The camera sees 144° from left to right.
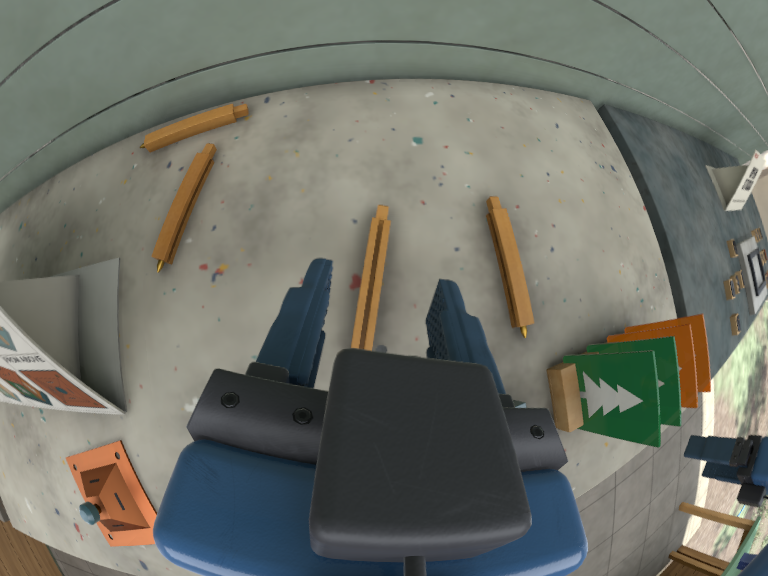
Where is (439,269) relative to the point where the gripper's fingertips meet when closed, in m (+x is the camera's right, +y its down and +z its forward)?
(0.062, -0.022, 0.175)

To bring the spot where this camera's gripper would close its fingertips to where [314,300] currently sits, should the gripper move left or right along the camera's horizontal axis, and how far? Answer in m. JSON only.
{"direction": "left", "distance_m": 0.026}

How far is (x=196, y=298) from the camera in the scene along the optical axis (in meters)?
0.29

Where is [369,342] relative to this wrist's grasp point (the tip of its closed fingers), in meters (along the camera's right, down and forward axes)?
(-0.013, 0.050, 0.130)

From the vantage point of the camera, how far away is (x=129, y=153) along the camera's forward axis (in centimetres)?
31.4

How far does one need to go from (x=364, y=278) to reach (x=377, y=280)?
1.3 centimetres

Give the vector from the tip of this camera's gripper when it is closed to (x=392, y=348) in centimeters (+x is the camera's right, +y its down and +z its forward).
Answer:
(1.0, 6.0, 15.1)

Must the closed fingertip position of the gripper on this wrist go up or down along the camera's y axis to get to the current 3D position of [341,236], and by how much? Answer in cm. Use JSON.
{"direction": "up", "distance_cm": 5.8}

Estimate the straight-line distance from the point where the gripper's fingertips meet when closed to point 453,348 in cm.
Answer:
5.9

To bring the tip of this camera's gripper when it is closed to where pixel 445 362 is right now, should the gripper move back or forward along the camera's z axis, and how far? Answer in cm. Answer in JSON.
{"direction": "back", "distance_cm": 10.2}

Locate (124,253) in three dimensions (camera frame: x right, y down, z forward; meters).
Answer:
(-0.328, -0.044, 0.288)

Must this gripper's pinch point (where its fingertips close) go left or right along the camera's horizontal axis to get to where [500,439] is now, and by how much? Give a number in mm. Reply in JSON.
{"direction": "right", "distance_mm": 20}

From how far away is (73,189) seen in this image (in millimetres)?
290

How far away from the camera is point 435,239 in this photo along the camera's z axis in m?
0.34

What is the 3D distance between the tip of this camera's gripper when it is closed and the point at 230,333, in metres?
0.21

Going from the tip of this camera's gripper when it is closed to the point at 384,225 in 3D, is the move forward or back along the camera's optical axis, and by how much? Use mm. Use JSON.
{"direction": "forward", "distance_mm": 156}

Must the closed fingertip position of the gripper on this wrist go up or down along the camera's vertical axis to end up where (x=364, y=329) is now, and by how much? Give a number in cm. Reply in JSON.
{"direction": "down", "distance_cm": 3.8}

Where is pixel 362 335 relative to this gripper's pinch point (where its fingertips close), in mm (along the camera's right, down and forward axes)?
(-20, 44, 135)

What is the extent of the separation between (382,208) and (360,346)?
5.79 inches

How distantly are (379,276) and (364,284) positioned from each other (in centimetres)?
1.7
